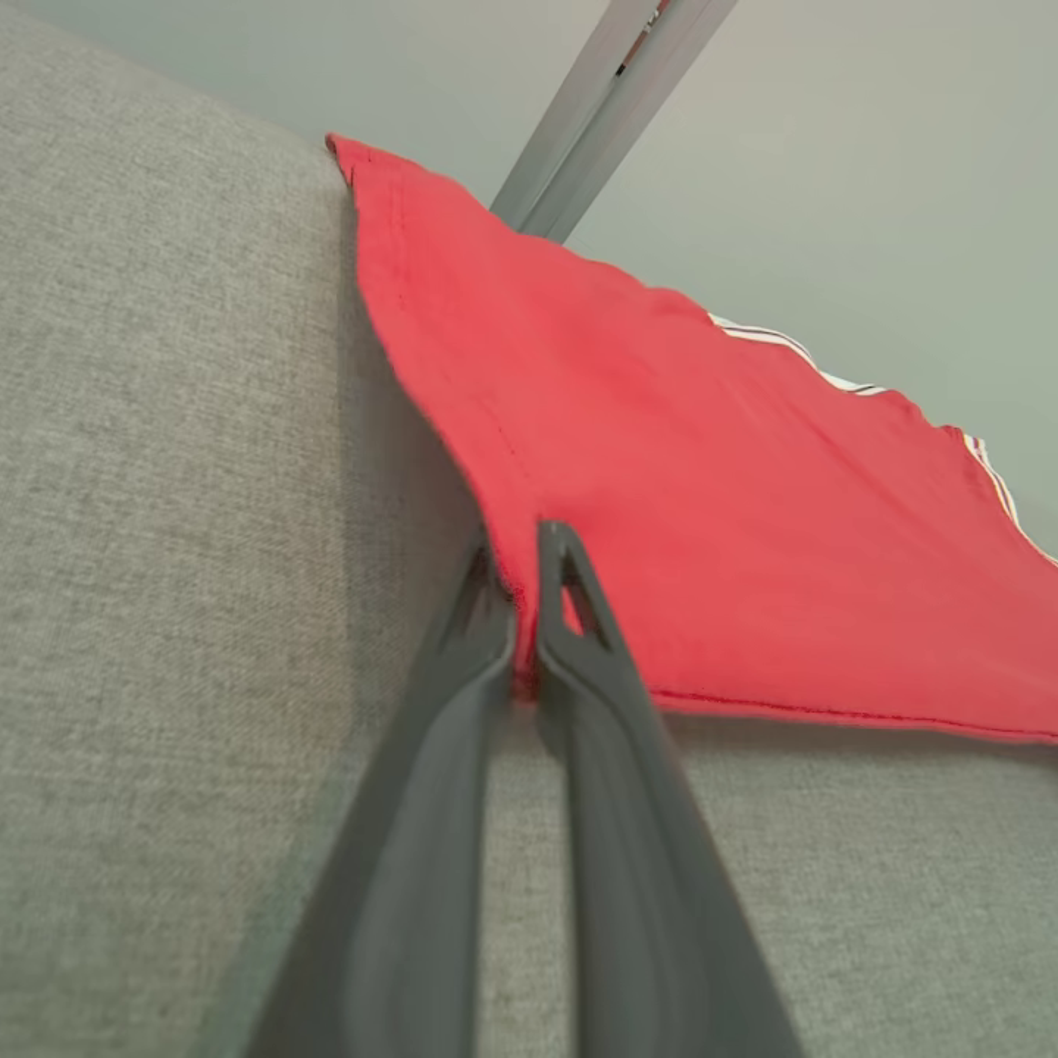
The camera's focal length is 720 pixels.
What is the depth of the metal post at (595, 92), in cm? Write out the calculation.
True size: about 7.3 cm
Edges: (568, 73), (645, 128)
Size in the image = sqrt((645 - 568)^2 + (128 - 73)^2) = 95 px
Distance from the camera = focal length * true size / size in the image = 720 * 7.3 / 95 = 55.3 cm
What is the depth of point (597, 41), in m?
0.51
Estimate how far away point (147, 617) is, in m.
0.12
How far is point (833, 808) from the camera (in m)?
0.17
